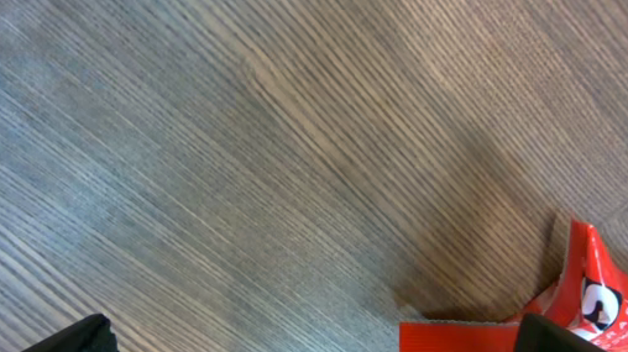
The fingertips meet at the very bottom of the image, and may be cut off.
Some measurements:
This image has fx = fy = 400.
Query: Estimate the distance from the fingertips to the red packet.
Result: Approx. 15.3 centimetres.
